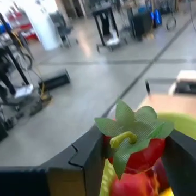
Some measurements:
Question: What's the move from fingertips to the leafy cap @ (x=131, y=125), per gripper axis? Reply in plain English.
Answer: To bring the fingertips to the leafy cap @ (x=131, y=125), the gripper must move 0.3 centimetres left, 1.1 centimetres up and 1.5 centimetres back.

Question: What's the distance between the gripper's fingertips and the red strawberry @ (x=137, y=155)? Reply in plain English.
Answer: Straight-line range from the fingertips to the red strawberry @ (x=137, y=155): 2.7 centimetres.

